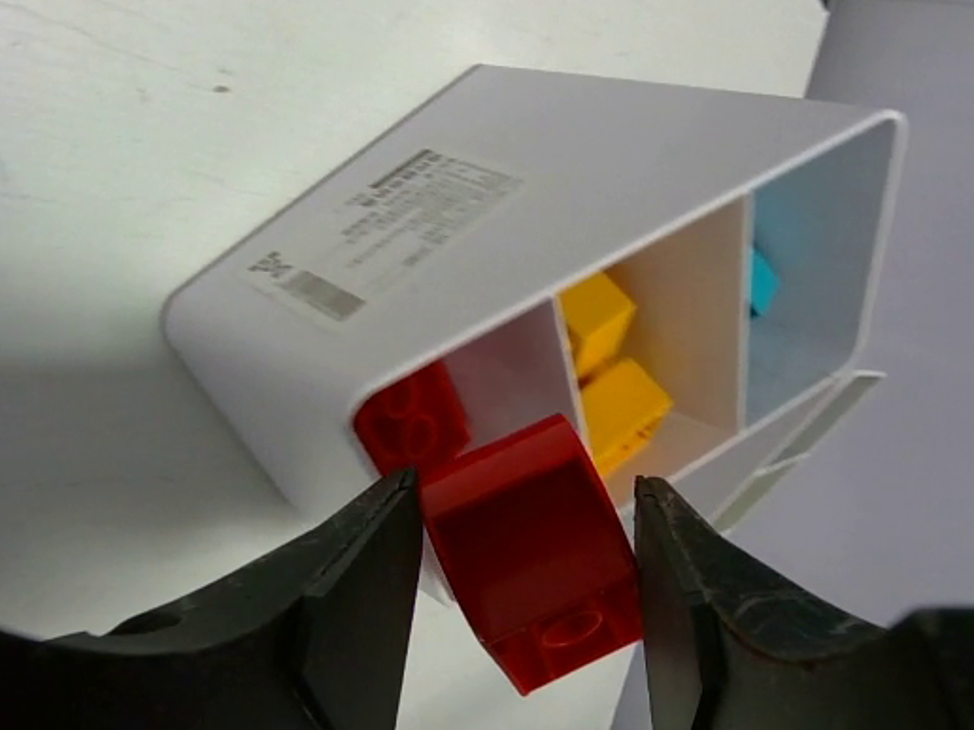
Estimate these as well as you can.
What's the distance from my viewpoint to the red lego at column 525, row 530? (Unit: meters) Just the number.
0.134
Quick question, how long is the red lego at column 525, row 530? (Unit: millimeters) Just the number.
47
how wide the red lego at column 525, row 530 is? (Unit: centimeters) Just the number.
3.2
